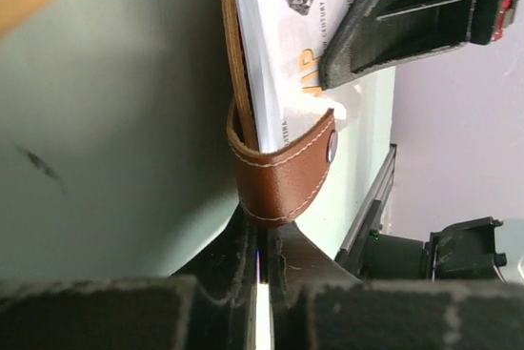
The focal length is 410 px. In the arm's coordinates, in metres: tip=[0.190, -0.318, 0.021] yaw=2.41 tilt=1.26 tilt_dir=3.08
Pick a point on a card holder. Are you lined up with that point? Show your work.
Card holder: pixel (281, 177)
Spot straight below the gripper: (222, 199)
Offset right in the picture ≈ -0.037 m (measured in the arm's xy plane; from this camera angle, the point appears right of the landing spot)
Offset up in the picture ≈ 0.023 m
Picture right, in the arm's axes = (cos(yaw), sin(yaw)) = (cos(2.41), sin(2.41)) = (-0.744, 0.668)
Picture up, in the arm's axes = (-sin(yaw), cos(yaw)) = (-0.668, -0.744)
Move = offset right * picture right + offset up * picture up = -0.037 * (-0.744, 0.668) + 0.023 * (-0.668, -0.744) = (0.012, -0.042) m
Target = tip + move = (0.190, -0.318) + (0.012, -0.042) = (0.202, -0.360) m
Length of the move = sqrt(0.012^2 + (-0.042)^2) = 0.044 m
Lined up (within 0.02 m)? 0.044 >= 0.02, so no
